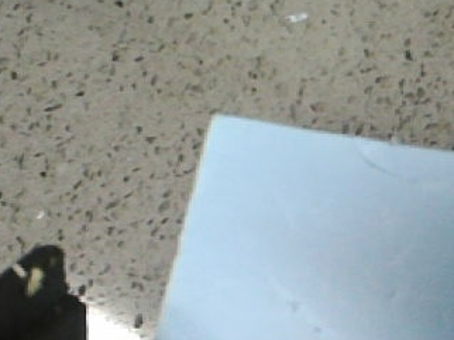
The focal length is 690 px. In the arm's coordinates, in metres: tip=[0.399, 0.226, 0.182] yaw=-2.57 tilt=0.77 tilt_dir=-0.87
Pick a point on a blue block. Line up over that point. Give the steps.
Blue block: pixel (344, 308)
Going straight down, the gripper lands at: (311, 293)
Error right in the image ≈ 0.006 m
Error up in the image ≈ -0.002 m
Image right, in the arm's axes = (cos(yaw), sin(yaw)) = (cos(-2.57), sin(-2.57)) = (-0.841, -0.541)
Image up, in the arm's axes = (-sin(yaw), cos(yaw)) = (0.541, -0.841)
Move = error right × image right + error up × image up = 0.006 × (-0.841, -0.541) + (-0.002) × (0.541, -0.841) = (-0.006, -0.002) m
New position = tip + move = (0.399, 0.226) + (-0.006, -0.002) = (0.393, 0.224) m
Length of the move = √((-0.006)² + (-0.002)²) = 0.006 m
Lined up to begin with (within 0.02 m)? 0.006 < 0.02, so yes
